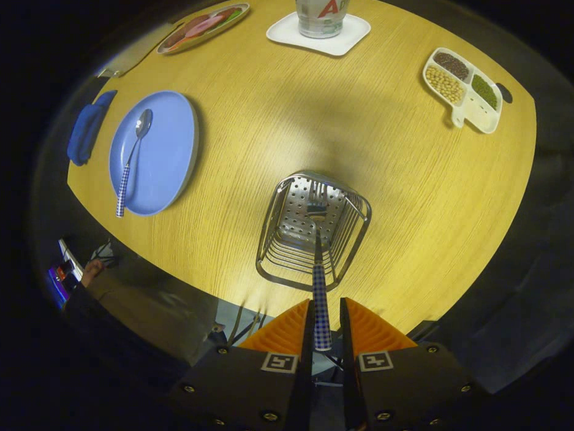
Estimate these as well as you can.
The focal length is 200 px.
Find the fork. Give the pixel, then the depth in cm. x=320, y=301, 13 centimetres
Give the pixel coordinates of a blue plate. x=168, y=148
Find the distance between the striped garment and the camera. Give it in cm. not found
